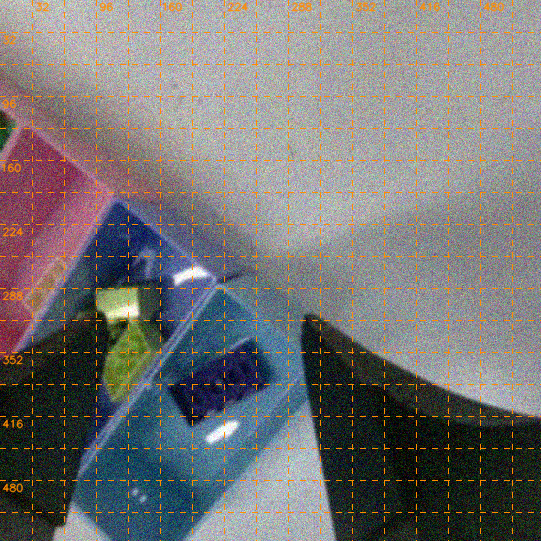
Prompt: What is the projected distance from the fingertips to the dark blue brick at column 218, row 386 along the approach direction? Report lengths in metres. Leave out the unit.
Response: 0.050

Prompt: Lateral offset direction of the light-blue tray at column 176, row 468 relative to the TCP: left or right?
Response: left

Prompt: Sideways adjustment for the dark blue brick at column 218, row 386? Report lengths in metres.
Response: 0.004 to the right

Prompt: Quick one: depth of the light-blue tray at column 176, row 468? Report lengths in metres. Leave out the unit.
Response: 0.322

